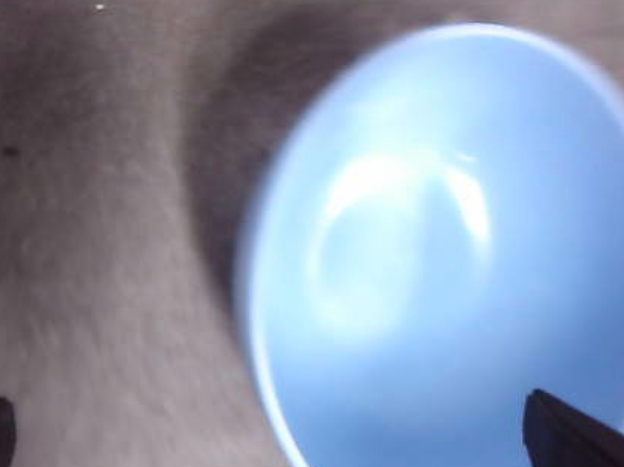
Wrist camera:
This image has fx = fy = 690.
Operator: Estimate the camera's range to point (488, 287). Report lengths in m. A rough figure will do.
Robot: 0.24 meters.
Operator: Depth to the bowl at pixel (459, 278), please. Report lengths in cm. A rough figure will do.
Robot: 24 centimeters.
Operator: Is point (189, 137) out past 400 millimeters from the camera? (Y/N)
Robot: N.
